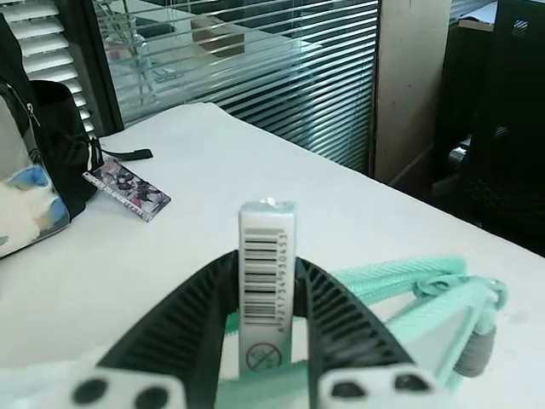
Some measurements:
### Looking at this picture, how long is the printed tag?
3.7 in or so.

### What's the depth of the printed tag in this frame?
The depth is 18.6 in.

### The printed tag located at (128, 189) from the black bag located at (50, 119), distance?
About 4.4 in apart.

